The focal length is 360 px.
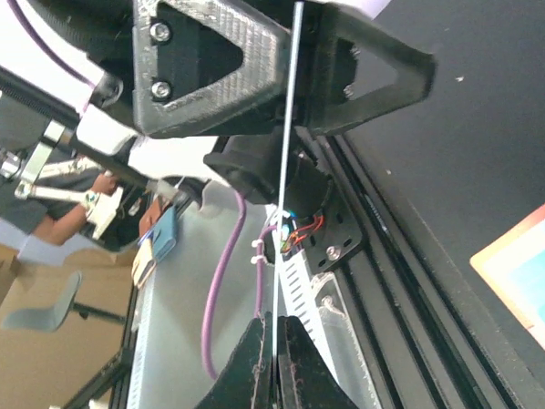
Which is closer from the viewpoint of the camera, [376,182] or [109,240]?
[376,182]

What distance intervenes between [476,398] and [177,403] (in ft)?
1.273

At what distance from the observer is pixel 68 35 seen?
0.677ft

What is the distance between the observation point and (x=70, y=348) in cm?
239.8

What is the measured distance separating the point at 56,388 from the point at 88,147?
252.7cm

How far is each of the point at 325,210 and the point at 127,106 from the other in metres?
0.229

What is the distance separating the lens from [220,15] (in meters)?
0.113

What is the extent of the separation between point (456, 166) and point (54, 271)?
3.251 m

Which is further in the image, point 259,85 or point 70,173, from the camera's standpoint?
point 70,173

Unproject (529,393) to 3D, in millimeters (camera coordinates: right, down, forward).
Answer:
(149, 109, 206)

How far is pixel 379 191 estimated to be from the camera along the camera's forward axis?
372 millimetres

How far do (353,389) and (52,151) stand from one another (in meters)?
0.736

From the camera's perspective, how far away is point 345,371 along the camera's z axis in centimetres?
30.1

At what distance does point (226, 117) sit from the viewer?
128 mm

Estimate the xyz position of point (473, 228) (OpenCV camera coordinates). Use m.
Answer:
(0.156, 0.018, 0.277)

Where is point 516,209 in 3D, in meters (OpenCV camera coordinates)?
(0.176, 0.003, 0.259)

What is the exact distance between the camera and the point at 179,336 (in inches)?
21.79

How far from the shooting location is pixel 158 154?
445 millimetres

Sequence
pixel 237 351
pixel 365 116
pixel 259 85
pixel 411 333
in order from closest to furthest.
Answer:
pixel 237 351, pixel 259 85, pixel 365 116, pixel 411 333

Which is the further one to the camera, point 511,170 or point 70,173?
point 70,173

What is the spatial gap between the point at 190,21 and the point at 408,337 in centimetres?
26.0

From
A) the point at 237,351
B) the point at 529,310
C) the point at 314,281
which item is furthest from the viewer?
the point at 314,281

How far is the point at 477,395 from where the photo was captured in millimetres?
225
